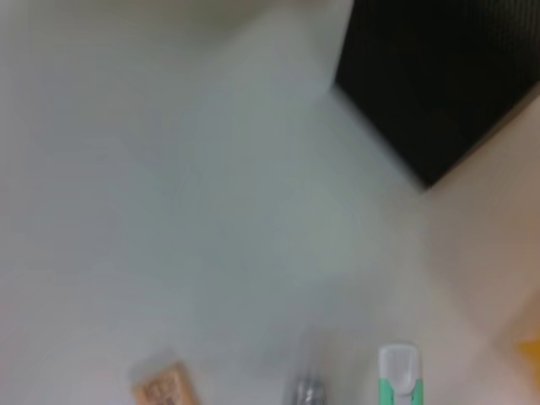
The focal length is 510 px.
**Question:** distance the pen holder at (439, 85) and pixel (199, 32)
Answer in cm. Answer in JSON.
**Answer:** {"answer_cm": 13.8}

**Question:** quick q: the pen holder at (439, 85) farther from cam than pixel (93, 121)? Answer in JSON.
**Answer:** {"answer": false}

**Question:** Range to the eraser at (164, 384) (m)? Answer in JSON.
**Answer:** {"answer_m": 0.223}

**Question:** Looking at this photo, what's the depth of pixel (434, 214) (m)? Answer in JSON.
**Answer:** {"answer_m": 0.249}

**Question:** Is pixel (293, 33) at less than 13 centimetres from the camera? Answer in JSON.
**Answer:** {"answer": false}

